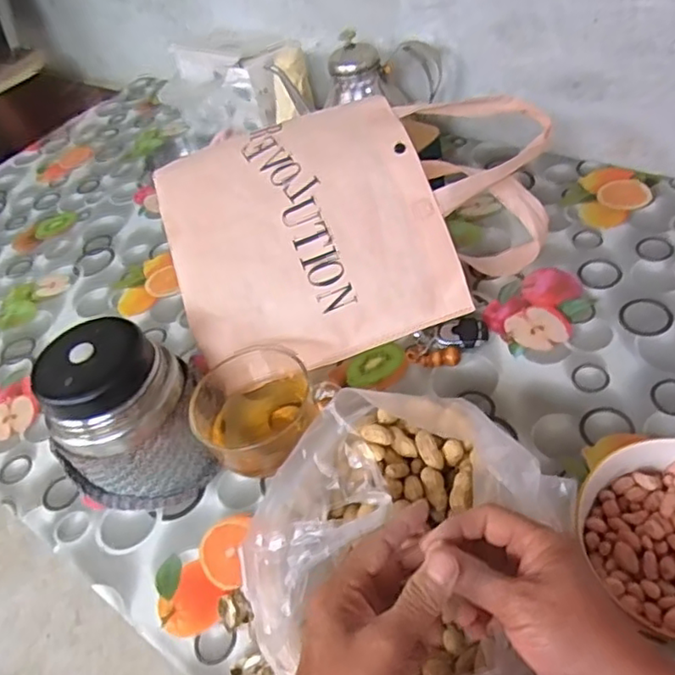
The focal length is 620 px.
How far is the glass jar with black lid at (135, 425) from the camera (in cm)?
53.9
